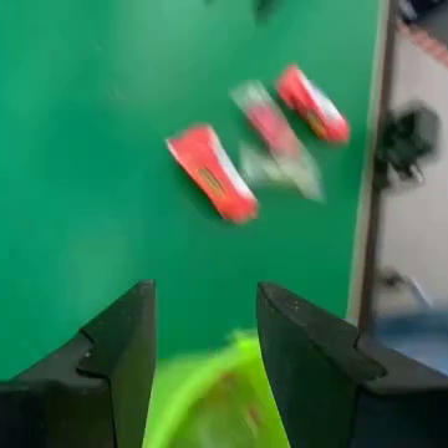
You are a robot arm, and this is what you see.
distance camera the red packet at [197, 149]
12.2 inches
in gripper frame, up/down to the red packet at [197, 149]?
0.2 inches up
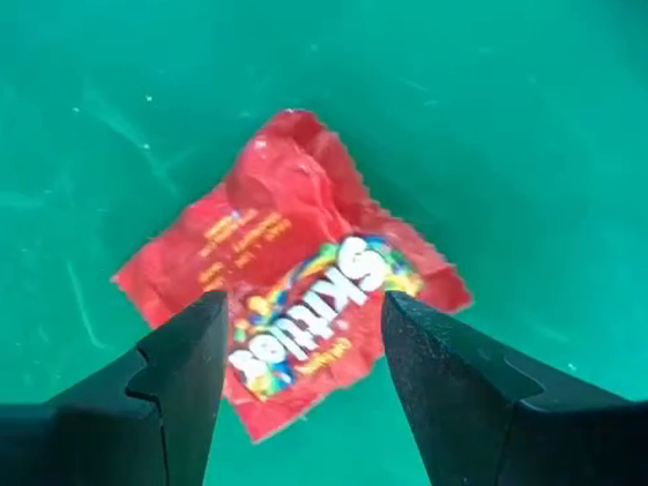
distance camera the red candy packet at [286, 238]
4.9 inches
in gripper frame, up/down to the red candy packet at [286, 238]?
0.5 inches up
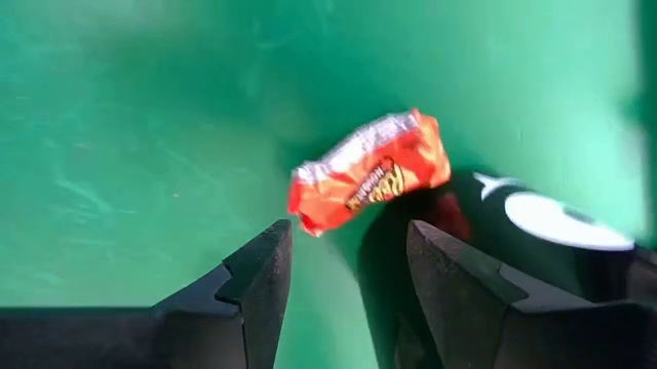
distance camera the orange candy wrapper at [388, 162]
5.7 inches
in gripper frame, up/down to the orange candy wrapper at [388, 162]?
0.5 inches up
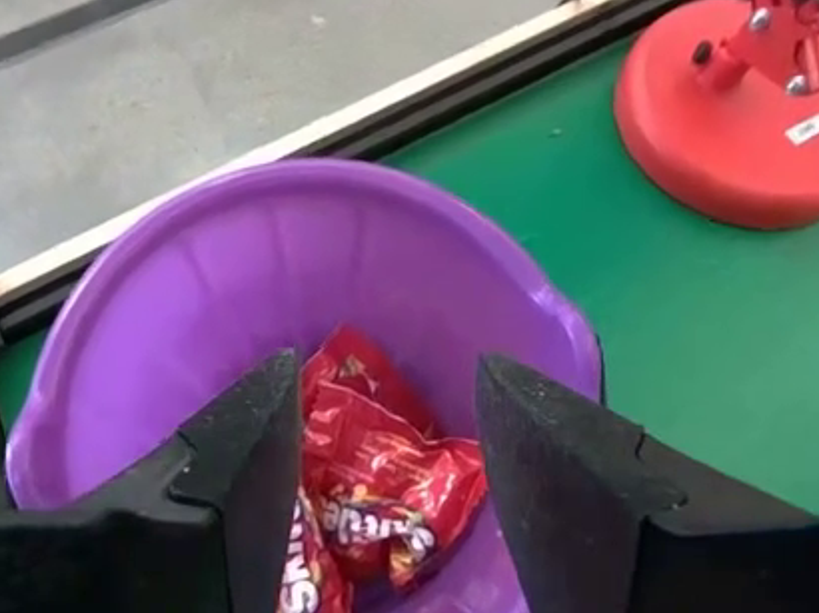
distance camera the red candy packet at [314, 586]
8.8 inches
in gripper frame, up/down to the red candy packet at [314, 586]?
4.9 inches down
